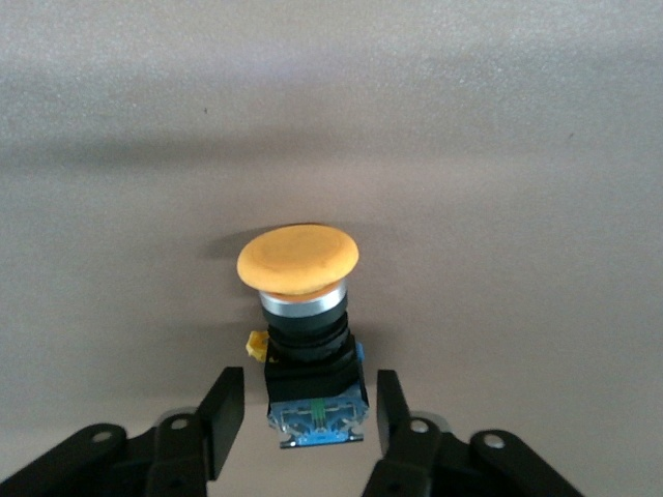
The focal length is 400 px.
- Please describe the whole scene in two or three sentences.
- A push button with a rounded yellow-orange head, a silver collar and a black body lies on a plain grey surface. A translucent blue section is attached to the lower end of its body, and a small yellow piece protrudes from its left side. Two black gripper fingers extend into view from the bottom of the image, one on each side.
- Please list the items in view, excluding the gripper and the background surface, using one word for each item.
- Button
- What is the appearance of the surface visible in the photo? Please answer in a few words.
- A plain, smooth grey surface.
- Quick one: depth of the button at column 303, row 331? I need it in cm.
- About 13.1 centimetres.
